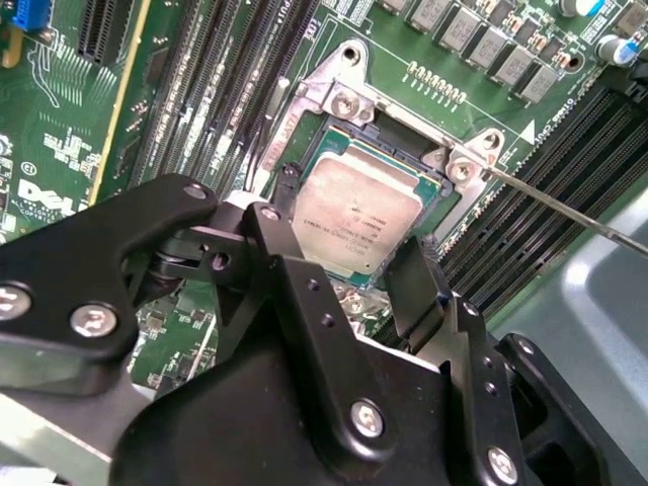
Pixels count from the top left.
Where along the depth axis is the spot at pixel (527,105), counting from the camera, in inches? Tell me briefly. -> The z-distance from the camera to the spot at pixel (527,105) is 5.1in.
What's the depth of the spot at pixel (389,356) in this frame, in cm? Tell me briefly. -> The spot at pixel (389,356) has a depth from the camera of 9.0cm.
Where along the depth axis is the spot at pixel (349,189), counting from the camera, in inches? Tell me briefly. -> From where the picture was taken, the spot at pixel (349,189) is about 5.5in away.
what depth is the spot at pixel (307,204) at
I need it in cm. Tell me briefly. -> The depth of the spot at pixel (307,204) is 14.2cm.
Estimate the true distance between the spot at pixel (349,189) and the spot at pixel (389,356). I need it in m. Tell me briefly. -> distance from the spot at pixel (349,189) to the spot at pixel (389,356) is roughly 0.066m
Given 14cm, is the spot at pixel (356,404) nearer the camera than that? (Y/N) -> Y
